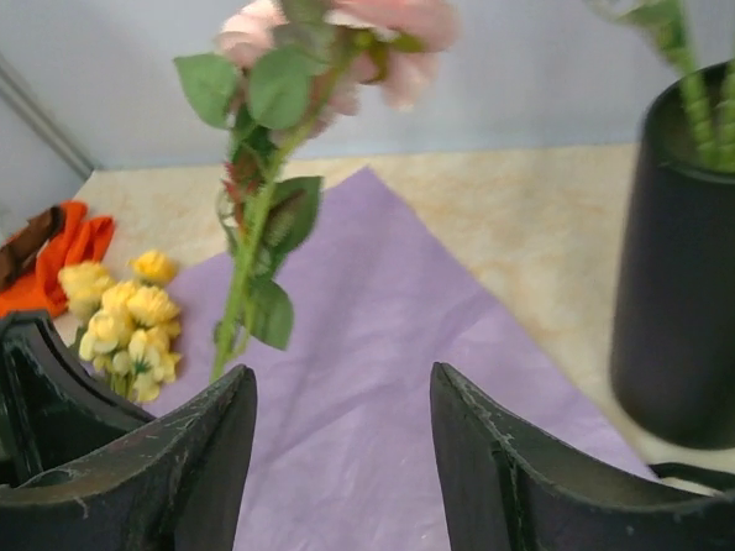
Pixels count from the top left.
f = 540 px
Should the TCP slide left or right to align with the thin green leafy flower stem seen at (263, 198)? Left
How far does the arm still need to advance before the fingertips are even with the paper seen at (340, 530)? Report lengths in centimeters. Around 3.6 cm
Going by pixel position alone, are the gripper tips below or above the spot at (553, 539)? Above
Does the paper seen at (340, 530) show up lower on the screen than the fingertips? Yes
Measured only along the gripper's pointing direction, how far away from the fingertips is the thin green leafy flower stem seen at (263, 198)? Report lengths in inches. Around 5.1 in
